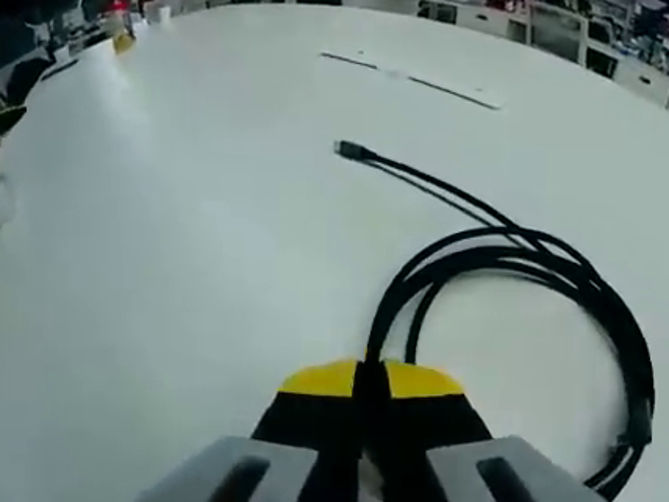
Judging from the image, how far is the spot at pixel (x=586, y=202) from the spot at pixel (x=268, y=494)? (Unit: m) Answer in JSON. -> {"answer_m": 0.277}
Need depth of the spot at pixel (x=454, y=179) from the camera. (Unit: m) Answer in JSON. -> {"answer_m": 0.224}
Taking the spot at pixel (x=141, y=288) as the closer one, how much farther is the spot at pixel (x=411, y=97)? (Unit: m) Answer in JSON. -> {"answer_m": 0.174}
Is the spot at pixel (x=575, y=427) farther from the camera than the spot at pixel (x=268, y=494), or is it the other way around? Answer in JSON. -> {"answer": "spot at pixel (x=575, y=427)"}
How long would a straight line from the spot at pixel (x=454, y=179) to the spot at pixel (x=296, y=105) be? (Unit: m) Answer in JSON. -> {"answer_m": 0.186}
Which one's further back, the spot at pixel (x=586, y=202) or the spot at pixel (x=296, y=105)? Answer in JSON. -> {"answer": "spot at pixel (x=296, y=105)"}
